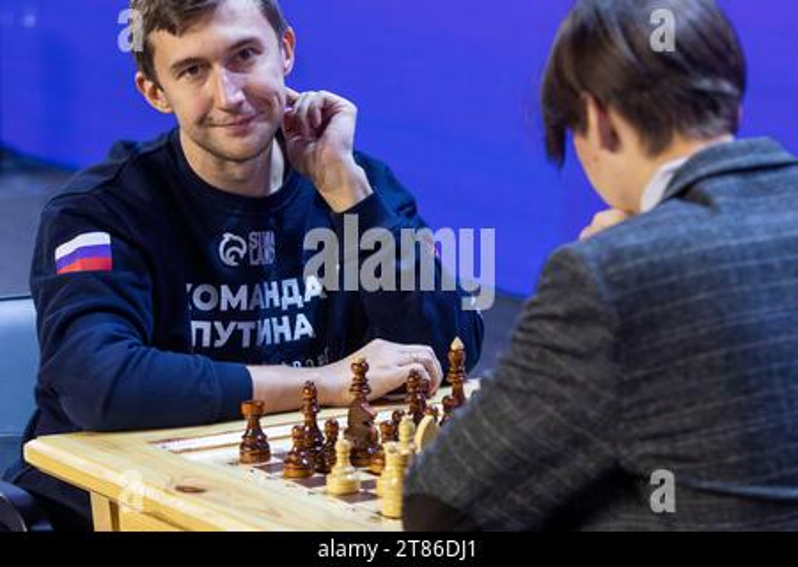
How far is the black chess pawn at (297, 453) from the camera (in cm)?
246.6
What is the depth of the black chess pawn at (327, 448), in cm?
251.0
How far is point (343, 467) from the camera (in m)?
2.369
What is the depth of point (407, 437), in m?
2.383
